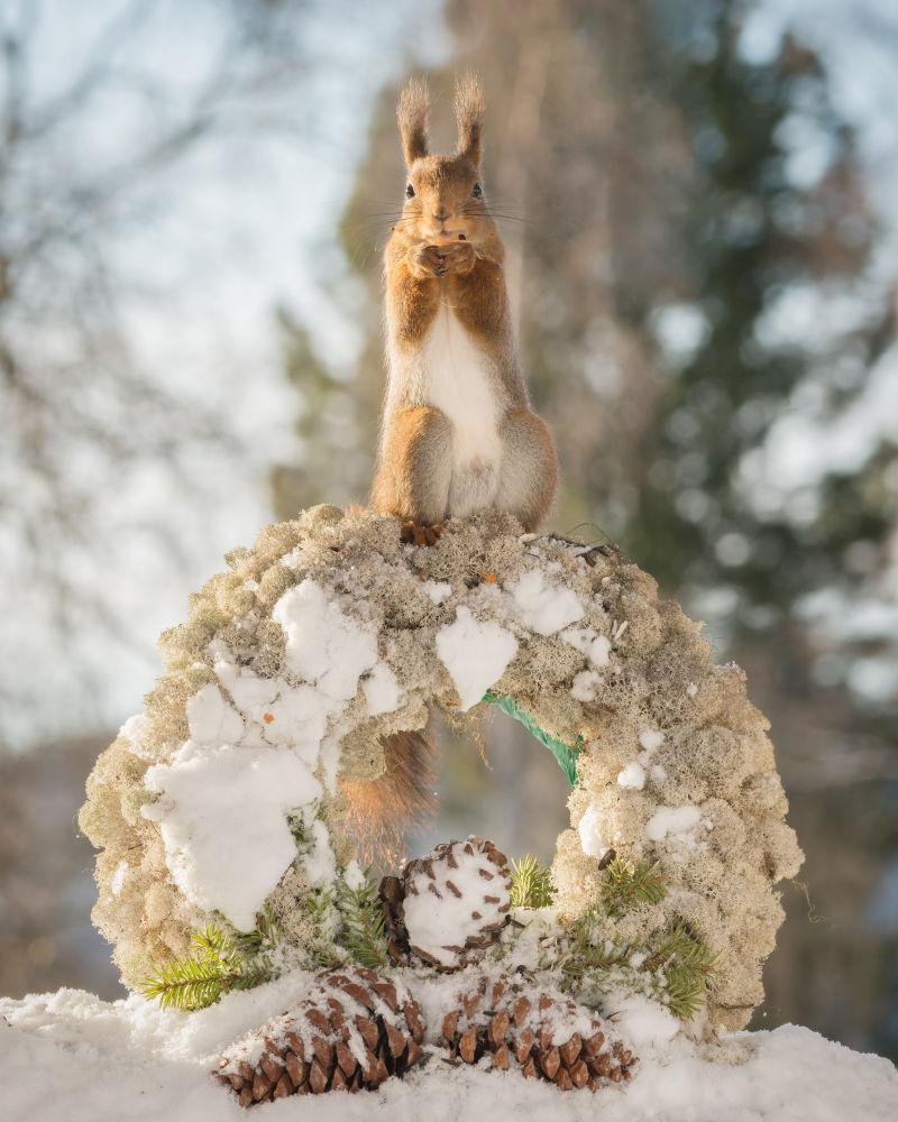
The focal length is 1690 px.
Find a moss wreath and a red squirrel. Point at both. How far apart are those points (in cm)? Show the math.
Moss wreath: at (372, 674), depth ≈ 92.0 cm
Red squirrel: at (452, 342), depth ≈ 96.5 cm
Offset in the image plane ≈ 19.2 cm
Depth offset = 96.5 - 92.0 = 4.5 cm
Total distance = √(offset in the image plane² + depth offset²) = √(19.2² + 4.5²) = 19.7 cm
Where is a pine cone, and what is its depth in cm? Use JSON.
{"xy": [329, 1041], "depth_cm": 84.2}
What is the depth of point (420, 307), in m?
0.960
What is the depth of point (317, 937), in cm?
89.3
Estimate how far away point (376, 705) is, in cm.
92.2
